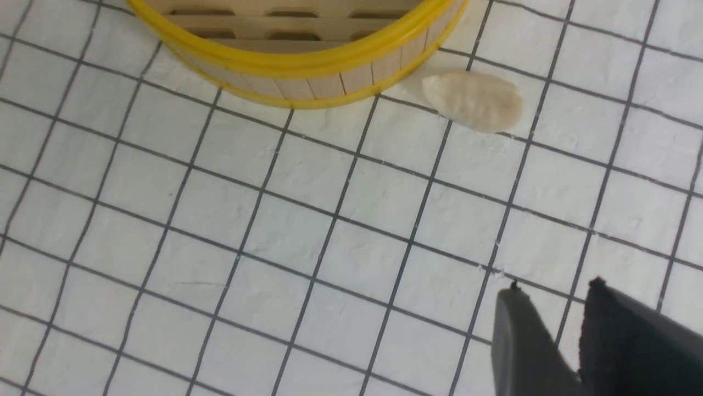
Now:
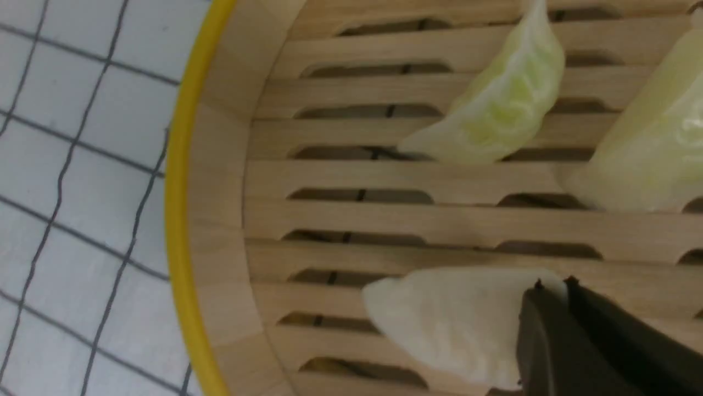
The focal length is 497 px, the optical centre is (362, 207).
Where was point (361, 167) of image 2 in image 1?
out of view
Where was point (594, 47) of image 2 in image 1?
out of view
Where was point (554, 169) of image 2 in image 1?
out of view
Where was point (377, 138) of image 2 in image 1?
out of view
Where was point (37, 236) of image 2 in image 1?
out of view
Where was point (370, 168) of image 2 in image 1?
out of view
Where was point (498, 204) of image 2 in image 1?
out of view
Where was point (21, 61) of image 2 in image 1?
out of view
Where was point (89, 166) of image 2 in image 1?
out of view
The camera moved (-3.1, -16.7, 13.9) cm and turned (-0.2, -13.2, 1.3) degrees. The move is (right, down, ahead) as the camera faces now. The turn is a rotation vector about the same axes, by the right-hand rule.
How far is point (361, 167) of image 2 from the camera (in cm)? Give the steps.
Same point in image 1: out of view, so can't triangulate
Depth by eye ≈ 17.8 cm
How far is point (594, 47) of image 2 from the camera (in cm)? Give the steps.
Same point in image 1: out of view, so can't triangulate
Depth by eye ≈ 16.1 cm
